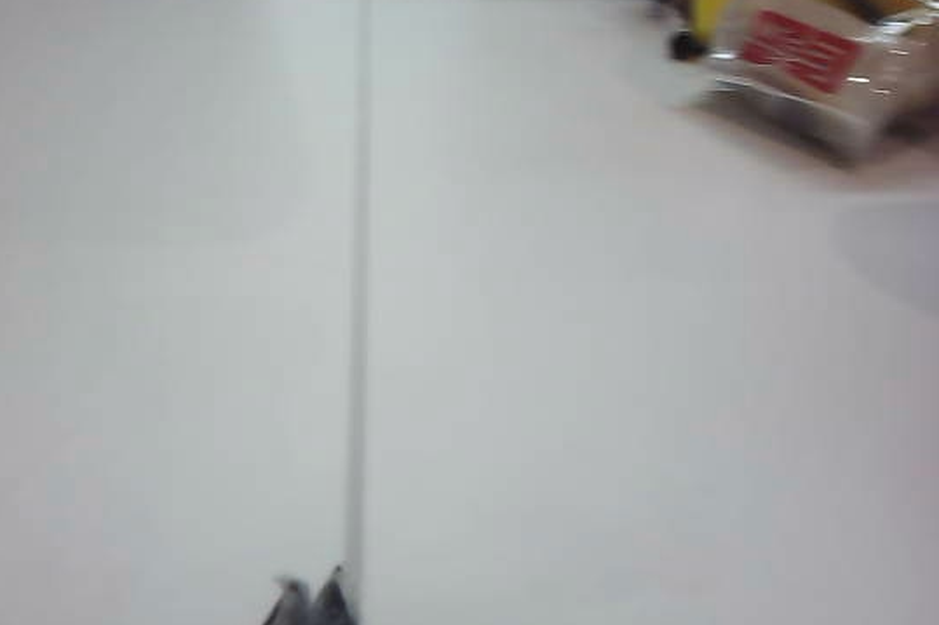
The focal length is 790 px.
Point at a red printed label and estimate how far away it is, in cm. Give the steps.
Pixel: (805, 51)
Opposite edges: (751, 31), (850, 71)
Apparent size = sqrt((850 - 751)^2 + (71 - 31)^2) = 107 px
Actual size: about 6.0 cm
Distance from the camera = focal length * actual size / apparent size = 790 * 6.0 / 107 = 44.3 cm
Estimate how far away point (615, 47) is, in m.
0.556
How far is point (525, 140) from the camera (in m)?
0.442
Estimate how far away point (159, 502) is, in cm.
24.2
